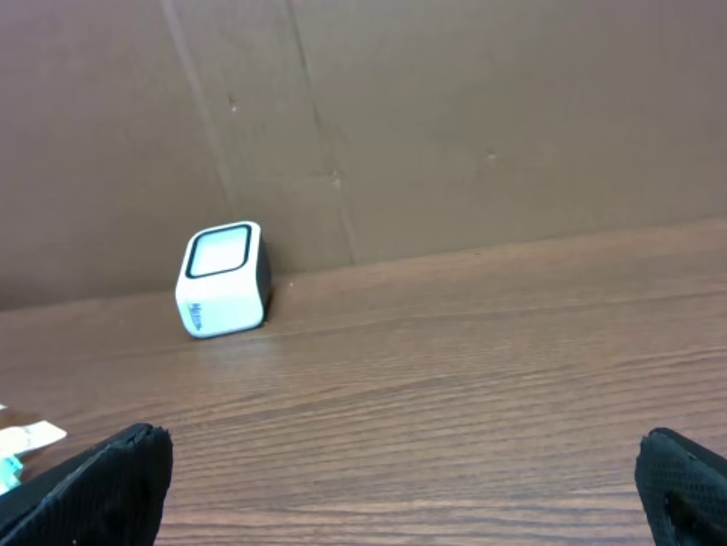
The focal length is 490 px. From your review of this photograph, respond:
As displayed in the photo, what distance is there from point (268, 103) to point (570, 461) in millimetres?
496

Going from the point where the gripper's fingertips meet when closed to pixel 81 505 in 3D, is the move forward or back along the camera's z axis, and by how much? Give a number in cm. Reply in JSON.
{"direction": "back", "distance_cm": 2.0}

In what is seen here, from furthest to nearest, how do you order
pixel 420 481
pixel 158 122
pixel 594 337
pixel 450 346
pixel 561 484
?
pixel 158 122 > pixel 450 346 > pixel 594 337 > pixel 420 481 > pixel 561 484

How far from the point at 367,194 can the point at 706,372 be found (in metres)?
0.410

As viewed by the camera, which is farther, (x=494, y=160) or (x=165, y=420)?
(x=494, y=160)

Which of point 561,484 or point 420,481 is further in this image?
point 420,481

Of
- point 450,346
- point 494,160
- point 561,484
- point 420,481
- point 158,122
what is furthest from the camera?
point 158,122

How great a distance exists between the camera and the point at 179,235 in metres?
0.693

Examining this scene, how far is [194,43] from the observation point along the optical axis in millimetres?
579

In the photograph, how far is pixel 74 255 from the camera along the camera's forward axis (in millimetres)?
739

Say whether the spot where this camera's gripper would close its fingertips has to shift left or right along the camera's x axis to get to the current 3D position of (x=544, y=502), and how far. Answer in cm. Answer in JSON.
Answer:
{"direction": "right", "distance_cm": 9.7}

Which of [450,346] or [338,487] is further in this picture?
[450,346]

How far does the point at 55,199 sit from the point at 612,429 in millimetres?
733

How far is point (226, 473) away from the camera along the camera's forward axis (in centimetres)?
36.2

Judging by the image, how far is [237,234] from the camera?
23.37 inches

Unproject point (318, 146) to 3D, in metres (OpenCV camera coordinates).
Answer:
(-0.052, -0.154, 0.603)

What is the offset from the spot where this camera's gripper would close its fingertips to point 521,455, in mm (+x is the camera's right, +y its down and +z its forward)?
(94, 83, 214)

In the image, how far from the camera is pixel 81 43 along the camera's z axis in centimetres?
60.5

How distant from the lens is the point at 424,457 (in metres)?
0.328

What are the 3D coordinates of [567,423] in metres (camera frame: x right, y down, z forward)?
(0.139, 0.102, 0.322)

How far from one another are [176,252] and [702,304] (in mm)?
632

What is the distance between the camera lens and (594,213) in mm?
574

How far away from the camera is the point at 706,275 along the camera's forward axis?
0.442m

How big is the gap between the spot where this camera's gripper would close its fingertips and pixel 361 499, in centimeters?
24.2

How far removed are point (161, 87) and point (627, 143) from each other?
55.3 centimetres

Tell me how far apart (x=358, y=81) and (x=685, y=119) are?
36.9cm

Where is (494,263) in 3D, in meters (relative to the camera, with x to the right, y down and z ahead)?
(0.155, -0.012, 0.566)
